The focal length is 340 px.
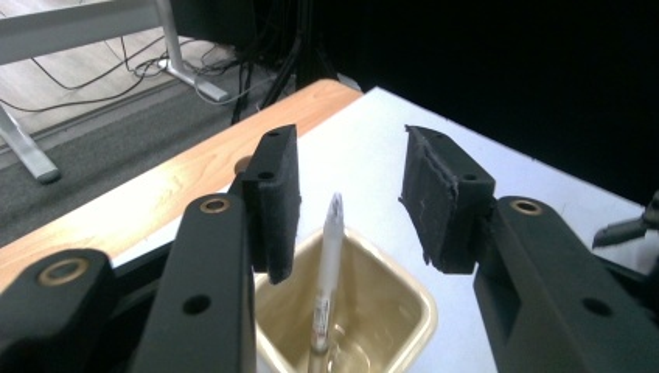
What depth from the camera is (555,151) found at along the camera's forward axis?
3.387ft

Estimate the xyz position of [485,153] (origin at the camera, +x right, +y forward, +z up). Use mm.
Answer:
(206, 445, 44)

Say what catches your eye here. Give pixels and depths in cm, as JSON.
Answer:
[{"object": "pen", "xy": [327, 272], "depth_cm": 19.0}, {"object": "cup", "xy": [407, 310], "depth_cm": 18.0}]

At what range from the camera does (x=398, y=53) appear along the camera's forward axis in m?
1.324

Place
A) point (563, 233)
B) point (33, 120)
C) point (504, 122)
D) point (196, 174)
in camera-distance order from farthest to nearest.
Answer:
point (33, 120) → point (504, 122) → point (196, 174) → point (563, 233)

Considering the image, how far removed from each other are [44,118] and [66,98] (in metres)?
0.169

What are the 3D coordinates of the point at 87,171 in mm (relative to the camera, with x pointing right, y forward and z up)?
(-883, 1223, 54)

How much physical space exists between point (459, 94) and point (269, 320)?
1.154 metres

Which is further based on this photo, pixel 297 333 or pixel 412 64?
pixel 412 64

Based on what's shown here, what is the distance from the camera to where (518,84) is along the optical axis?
39.83 inches

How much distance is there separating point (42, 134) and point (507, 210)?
1749mm

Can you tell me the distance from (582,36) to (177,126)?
1.447 meters

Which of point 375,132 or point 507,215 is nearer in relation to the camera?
point 507,215

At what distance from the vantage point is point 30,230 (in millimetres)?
1027

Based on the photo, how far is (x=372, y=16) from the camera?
1376 millimetres

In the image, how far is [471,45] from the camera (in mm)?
1067

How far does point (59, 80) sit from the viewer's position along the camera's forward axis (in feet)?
5.330

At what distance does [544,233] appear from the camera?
0.227 ft
